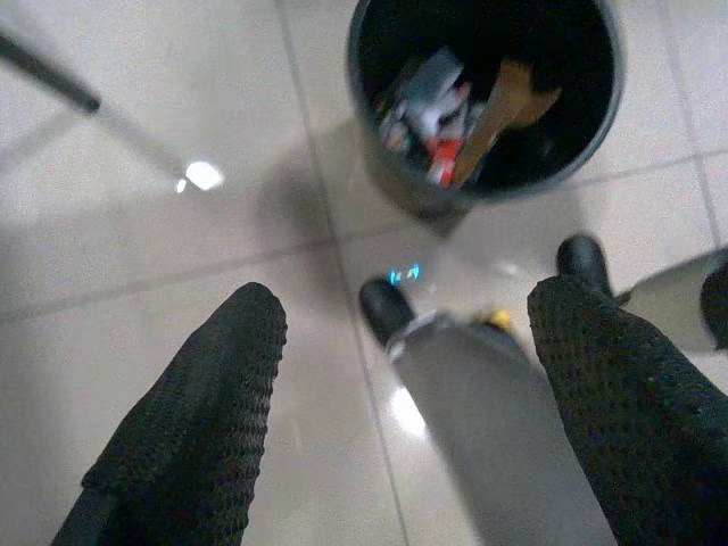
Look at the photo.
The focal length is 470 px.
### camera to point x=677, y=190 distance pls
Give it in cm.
67.5 cm

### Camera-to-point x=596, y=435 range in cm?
7.3 cm

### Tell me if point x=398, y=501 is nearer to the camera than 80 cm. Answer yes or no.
yes

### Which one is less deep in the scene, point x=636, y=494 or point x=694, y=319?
point x=636, y=494

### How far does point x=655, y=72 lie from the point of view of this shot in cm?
67.6 cm

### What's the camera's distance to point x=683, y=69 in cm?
67.9 cm

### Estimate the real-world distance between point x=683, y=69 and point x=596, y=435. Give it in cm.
81.2 cm

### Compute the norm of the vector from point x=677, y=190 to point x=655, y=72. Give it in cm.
17.8 cm

